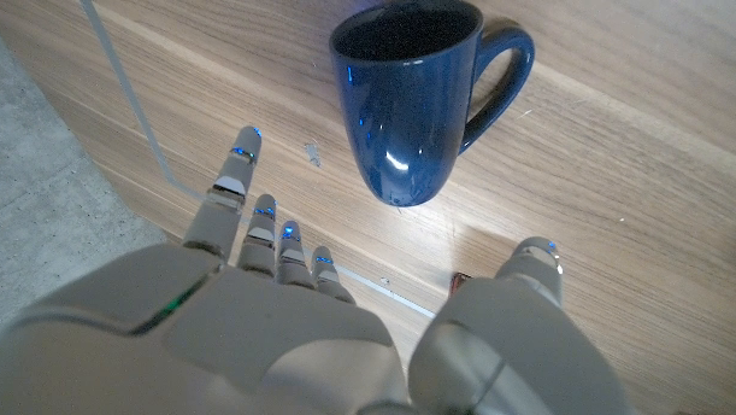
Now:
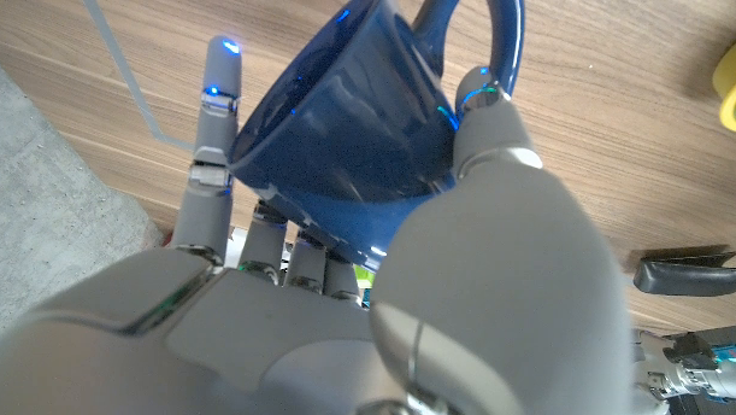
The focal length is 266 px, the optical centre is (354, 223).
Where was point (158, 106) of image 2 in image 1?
[172, 159]
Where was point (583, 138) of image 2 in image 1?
[612, 285]
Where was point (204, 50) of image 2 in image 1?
[213, 125]
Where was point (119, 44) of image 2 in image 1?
[141, 105]
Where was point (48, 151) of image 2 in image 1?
[80, 176]
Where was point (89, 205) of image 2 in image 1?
[110, 225]
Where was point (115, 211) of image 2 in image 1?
[134, 231]
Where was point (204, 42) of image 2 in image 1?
[213, 119]
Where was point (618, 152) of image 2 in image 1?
[658, 310]
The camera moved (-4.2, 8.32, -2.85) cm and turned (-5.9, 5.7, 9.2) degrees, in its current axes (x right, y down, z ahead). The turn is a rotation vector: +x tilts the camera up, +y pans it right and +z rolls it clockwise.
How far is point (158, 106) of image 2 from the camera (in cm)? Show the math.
Same point in image 1: (172, 159)
Lens distortion: small, but non-square pixels can throw off triangulation
Depth by eye ≈ 41.8 cm
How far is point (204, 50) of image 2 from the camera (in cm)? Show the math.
Same point in image 1: (213, 125)
Lens distortion: small, but non-square pixels can throw off triangulation
Depth by eye ≈ 32.9 cm
